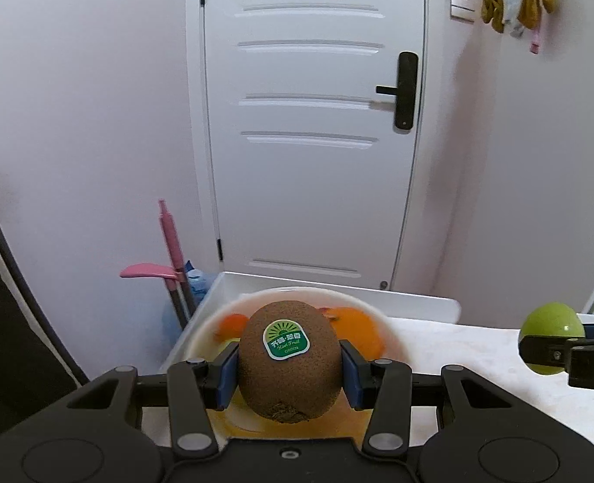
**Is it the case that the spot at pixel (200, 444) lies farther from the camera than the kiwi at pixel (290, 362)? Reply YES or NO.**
NO

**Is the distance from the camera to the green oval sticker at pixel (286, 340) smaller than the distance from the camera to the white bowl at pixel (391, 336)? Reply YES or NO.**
YES

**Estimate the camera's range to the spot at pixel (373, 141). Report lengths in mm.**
1098 millimeters

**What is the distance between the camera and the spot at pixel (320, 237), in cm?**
132.8 centimeters

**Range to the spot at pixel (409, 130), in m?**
1.048 meters

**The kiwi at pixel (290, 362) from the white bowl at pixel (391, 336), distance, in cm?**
19.8 centimeters

